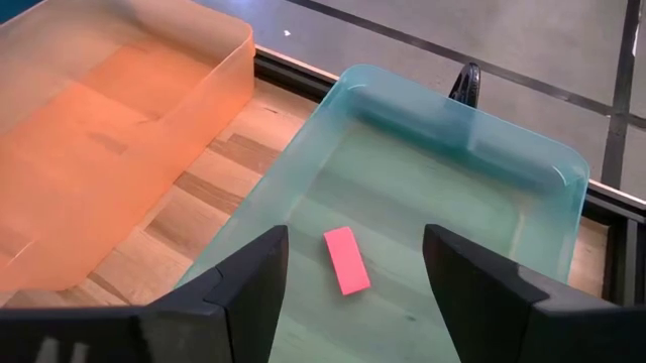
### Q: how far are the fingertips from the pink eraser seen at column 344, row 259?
The pink eraser seen at column 344, row 259 is 5.4 inches away.

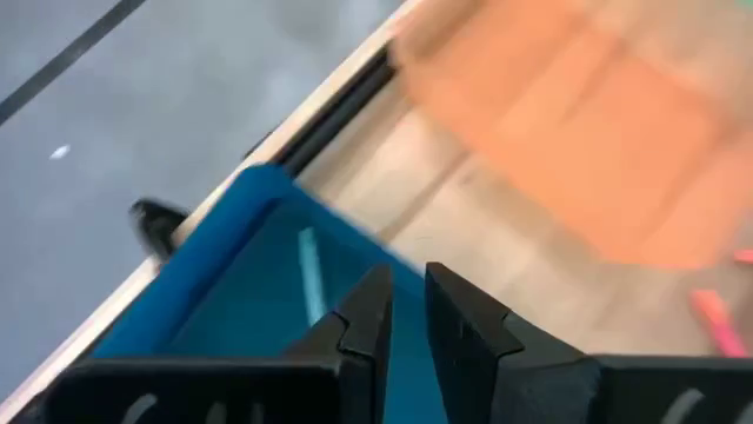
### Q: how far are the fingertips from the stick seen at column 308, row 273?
The stick seen at column 308, row 273 is 7.9 inches away.

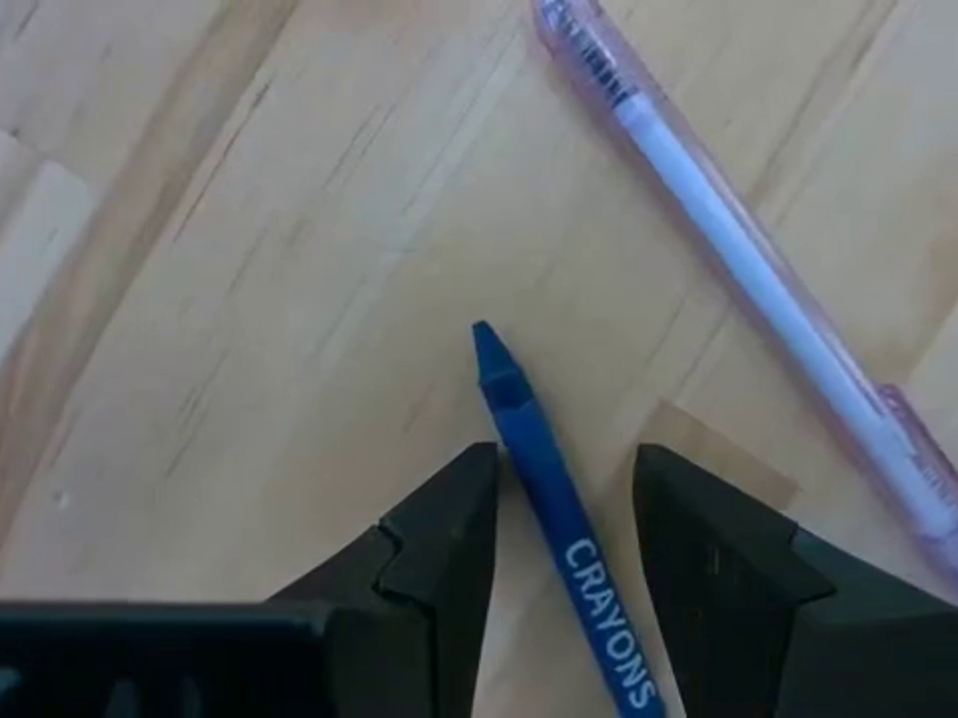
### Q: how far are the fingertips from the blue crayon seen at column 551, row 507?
The blue crayon seen at column 551, row 507 is 0.5 inches away.

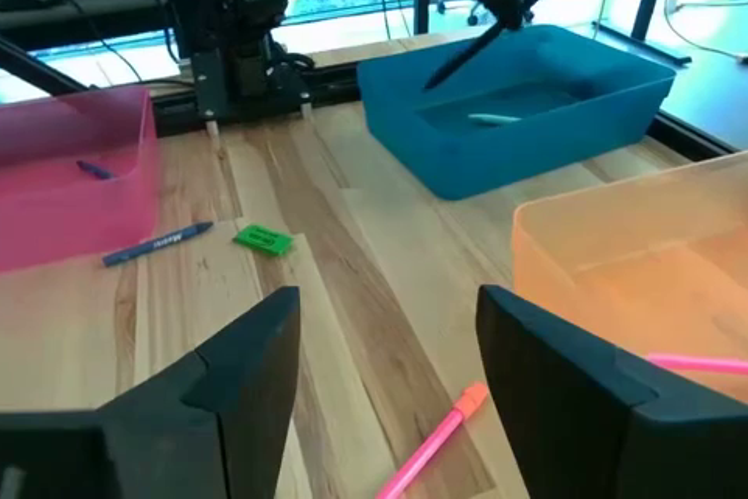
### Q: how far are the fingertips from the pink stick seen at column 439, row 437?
The pink stick seen at column 439, row 437 is 7.3 inches away.

